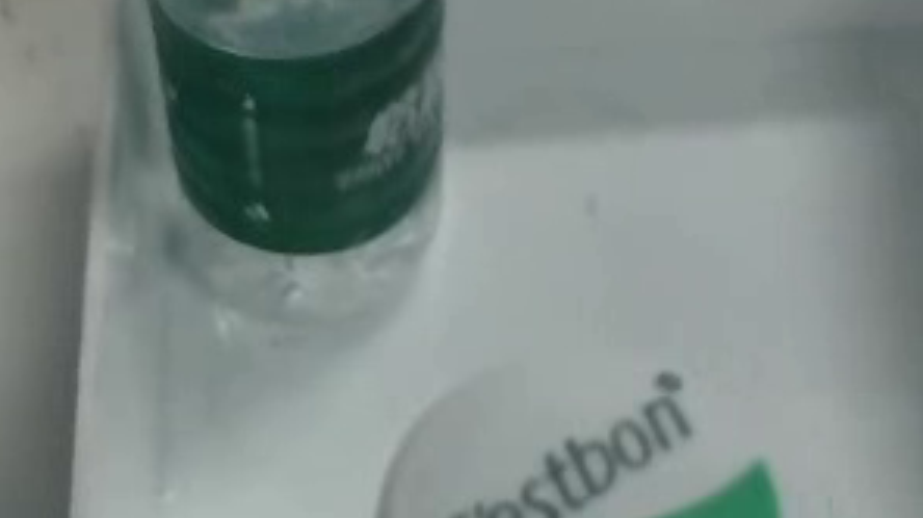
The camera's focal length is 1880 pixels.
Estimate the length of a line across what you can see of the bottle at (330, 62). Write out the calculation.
True size ≈ 5.7 cm
Opposite edges: (157, 62), (438, 62)
Size in pixels = 438 - 157 = 281 px
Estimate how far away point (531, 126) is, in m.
0.467
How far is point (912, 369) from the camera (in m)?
0.422
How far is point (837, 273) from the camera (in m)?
0.436
